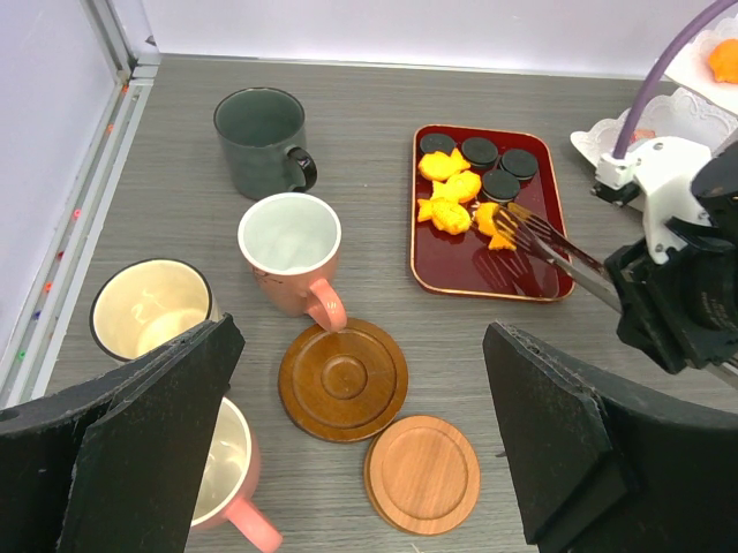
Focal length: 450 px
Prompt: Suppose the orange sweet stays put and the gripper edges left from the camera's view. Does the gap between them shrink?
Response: No.

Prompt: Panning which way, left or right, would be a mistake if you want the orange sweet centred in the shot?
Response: Left.

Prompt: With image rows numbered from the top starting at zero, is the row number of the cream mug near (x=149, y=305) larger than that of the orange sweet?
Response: Yes.

